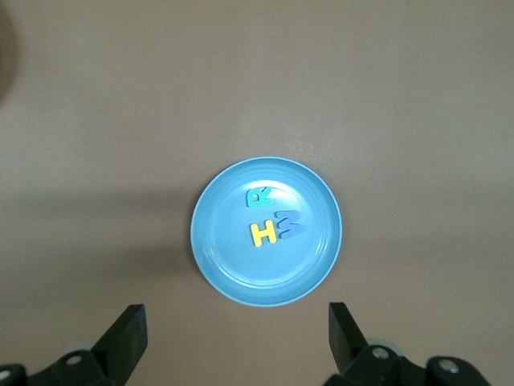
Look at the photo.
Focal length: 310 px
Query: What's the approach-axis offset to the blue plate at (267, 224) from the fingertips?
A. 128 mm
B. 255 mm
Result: B
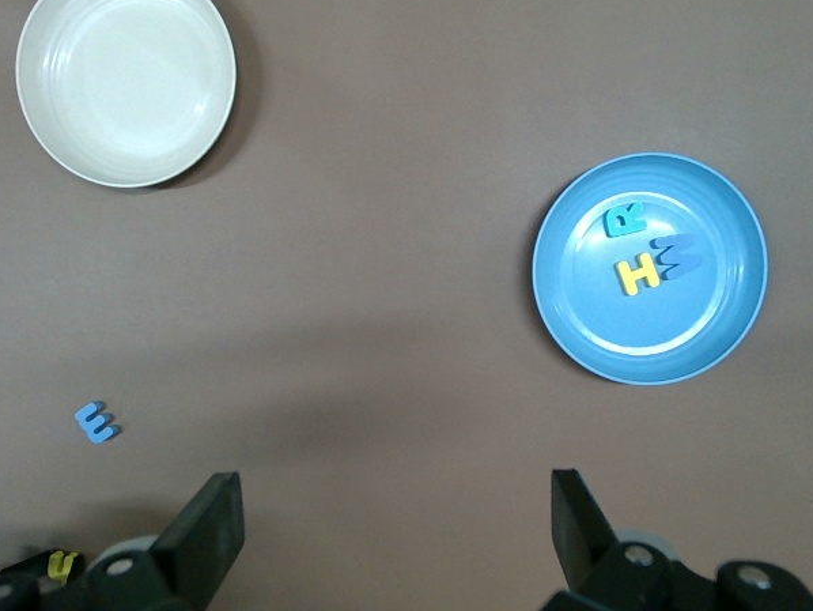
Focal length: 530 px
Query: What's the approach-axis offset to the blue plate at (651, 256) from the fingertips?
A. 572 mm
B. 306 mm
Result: B
